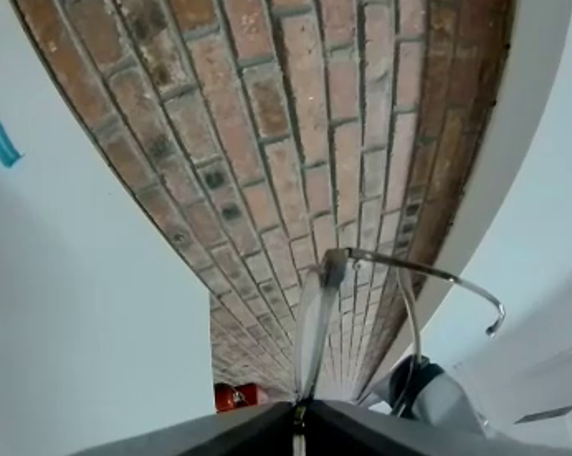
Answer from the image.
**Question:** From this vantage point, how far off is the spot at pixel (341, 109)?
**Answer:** 0.402 metres

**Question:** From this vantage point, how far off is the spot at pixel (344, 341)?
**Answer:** 1.176 metres

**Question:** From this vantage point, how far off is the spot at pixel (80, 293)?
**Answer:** 0.248 metres

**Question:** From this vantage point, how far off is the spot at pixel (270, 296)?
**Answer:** 0.738 metres

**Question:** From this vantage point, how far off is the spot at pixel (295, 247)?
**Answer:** 0.606 metres

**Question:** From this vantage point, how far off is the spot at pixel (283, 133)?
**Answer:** 0.411 metres

